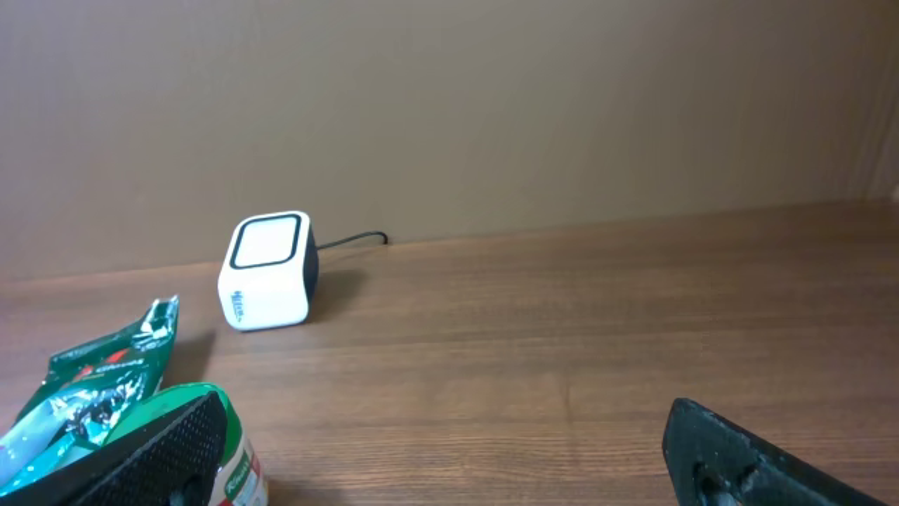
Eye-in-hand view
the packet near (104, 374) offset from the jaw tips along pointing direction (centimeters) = 22.5
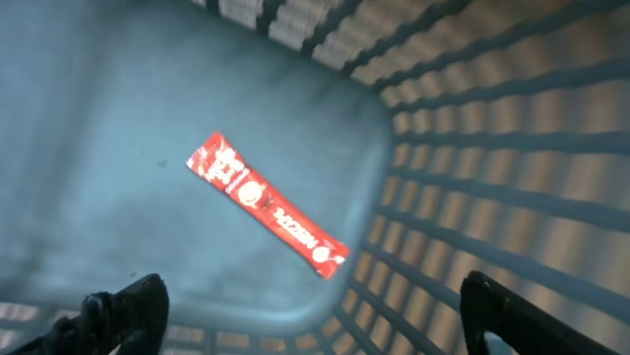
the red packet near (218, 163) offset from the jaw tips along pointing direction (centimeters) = 16.0
